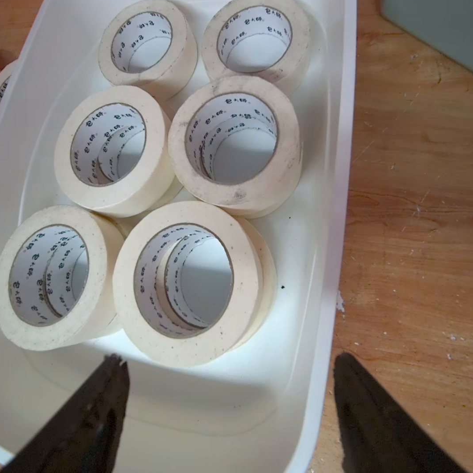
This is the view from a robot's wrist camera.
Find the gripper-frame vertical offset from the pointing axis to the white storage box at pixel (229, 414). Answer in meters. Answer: 0.179 m down
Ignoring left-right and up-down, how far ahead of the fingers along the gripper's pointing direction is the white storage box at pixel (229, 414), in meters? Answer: About 0.089 m
